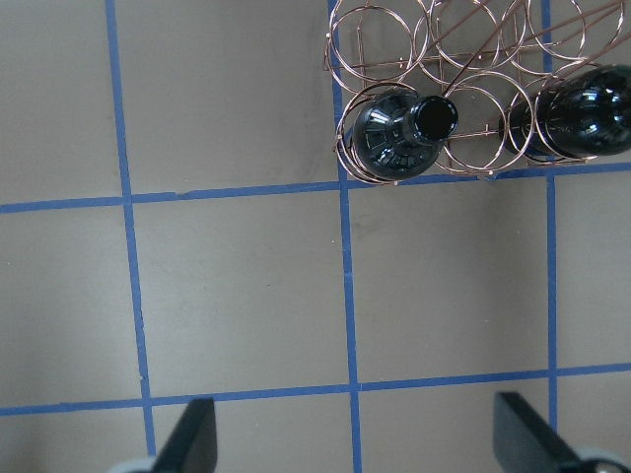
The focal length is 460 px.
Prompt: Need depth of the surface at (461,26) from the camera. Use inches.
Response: 19.8 in, roughly.

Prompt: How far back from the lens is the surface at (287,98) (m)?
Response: Maybe 0.507 m.

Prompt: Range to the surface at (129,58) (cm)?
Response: Its depth is about 49.9 cm.

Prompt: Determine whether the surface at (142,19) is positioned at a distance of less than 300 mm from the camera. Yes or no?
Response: no

